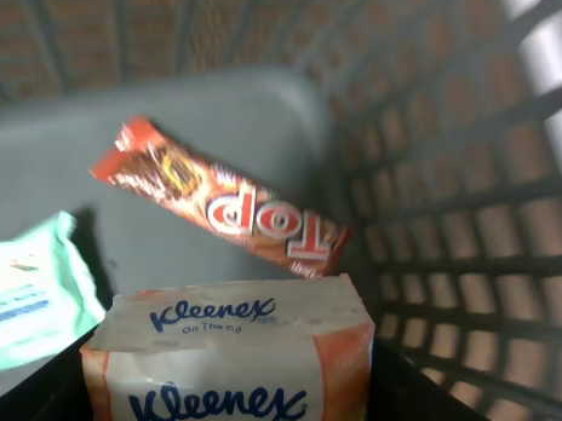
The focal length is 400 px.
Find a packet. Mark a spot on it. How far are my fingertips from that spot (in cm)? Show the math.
Where the fingertips would meet: at (222, 342), depth ~ 9.5 cm
Packet: at (235, 350), depth ~ 6.9 cm
Forward = object depth - fingertip depth = 6.9 - 9.5 = -2.6 cm
Right of the fingertips ~ 0.3 cm
Down from the fingertips ~ -0.8 cm
Distance = sqrt(forward**2 + right**2 + down**2) = sqrt((-2.6)**2 + 0.3**2 + (-0.8)**2) = 2.7 cm
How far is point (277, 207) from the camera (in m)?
0.271
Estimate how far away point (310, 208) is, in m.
0.291
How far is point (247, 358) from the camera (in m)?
0.068
